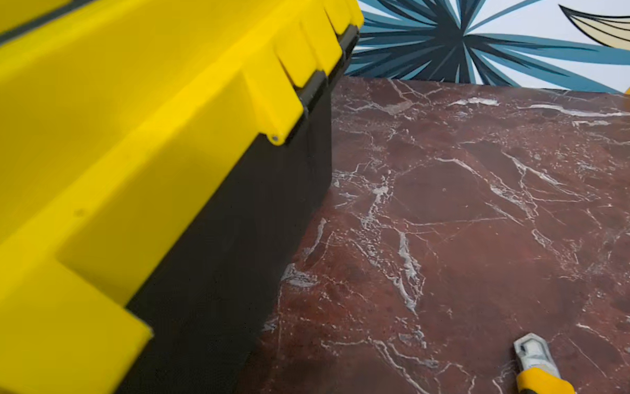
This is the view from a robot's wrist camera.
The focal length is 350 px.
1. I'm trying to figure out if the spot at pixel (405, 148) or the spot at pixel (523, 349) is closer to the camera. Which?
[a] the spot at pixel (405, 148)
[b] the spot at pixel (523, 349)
[b]
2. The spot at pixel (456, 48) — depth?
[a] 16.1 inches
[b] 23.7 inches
[a]
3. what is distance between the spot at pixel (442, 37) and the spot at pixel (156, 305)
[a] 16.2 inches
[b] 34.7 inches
[a]
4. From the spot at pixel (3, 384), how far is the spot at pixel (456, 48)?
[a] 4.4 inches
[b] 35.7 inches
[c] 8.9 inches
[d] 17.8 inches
[d]
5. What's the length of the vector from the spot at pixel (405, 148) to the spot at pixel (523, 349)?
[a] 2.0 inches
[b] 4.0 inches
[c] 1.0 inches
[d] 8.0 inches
[d]
